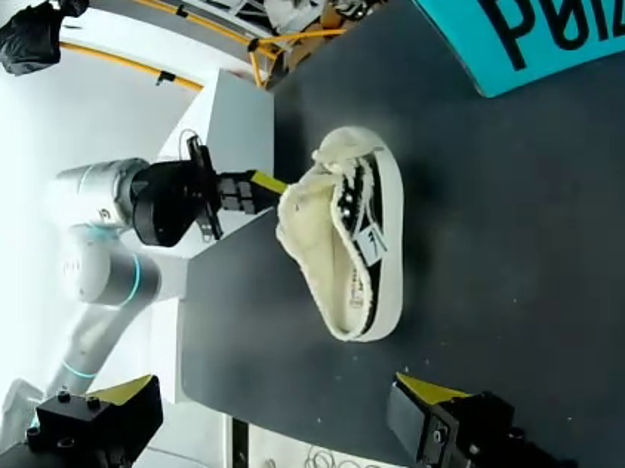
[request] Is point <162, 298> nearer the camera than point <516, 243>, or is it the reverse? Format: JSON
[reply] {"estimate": "point <516, 243>"}
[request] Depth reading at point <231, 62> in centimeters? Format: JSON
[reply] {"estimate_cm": 207.7}
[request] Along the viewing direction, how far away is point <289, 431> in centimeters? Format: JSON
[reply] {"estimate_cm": 37.9}
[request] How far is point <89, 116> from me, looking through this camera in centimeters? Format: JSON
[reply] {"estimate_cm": 143.6}
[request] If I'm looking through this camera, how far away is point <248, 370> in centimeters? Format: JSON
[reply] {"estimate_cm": 48.7}
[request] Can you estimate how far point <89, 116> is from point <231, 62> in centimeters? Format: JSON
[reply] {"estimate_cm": 111.9}
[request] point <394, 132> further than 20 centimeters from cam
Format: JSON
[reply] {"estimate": true}
